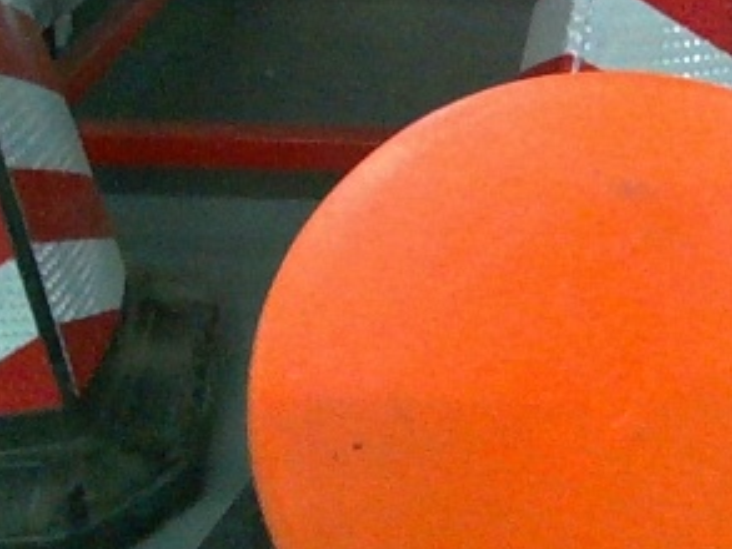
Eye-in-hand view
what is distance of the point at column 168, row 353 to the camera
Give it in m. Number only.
0.943
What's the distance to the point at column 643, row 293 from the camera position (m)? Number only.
0.060
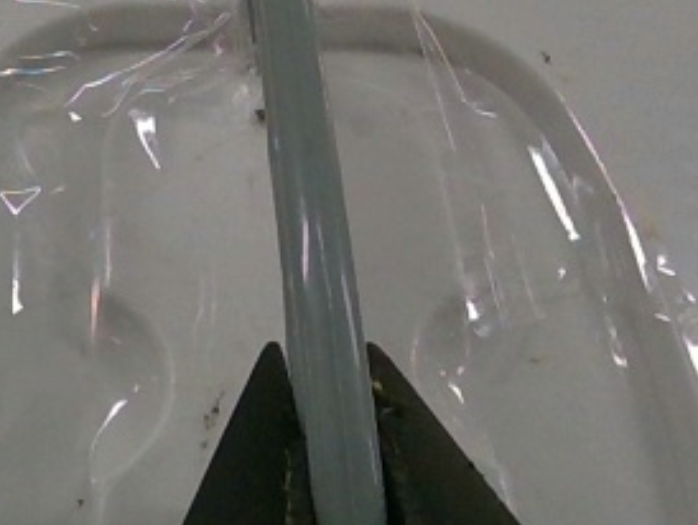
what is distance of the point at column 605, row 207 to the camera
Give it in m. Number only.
0.146
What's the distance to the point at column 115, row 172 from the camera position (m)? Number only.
0.140
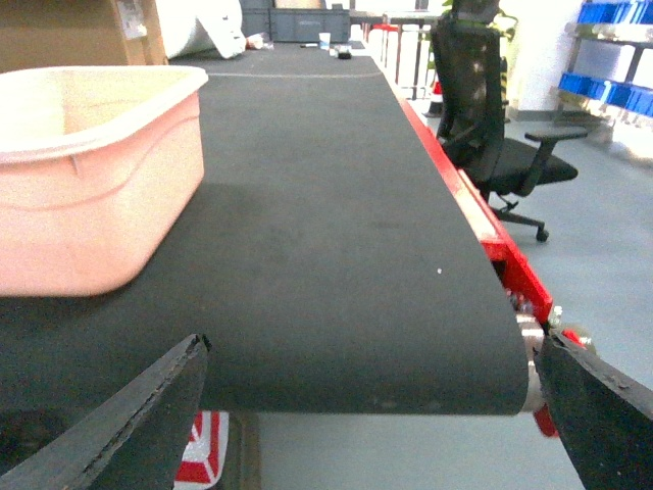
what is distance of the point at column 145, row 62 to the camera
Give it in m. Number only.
1.207
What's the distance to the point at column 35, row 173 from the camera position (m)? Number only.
0.268
